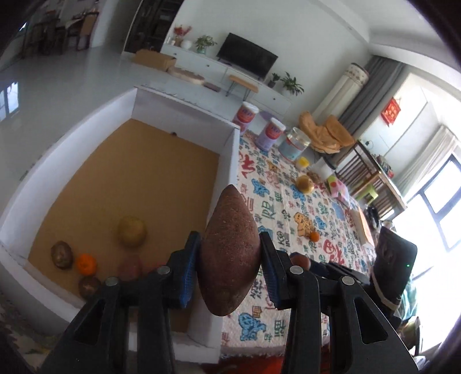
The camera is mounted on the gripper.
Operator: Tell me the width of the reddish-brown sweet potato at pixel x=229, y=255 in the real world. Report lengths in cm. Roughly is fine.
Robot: It's about 4 centimeters across.
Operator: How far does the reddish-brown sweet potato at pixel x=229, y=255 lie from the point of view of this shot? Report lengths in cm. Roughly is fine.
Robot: Approximately 9 centimeters.
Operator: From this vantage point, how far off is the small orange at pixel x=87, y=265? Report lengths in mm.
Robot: Around 170 millimeters.
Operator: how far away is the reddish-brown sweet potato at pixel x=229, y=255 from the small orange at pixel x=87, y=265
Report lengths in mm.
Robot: That's roughly 220 millimeters.
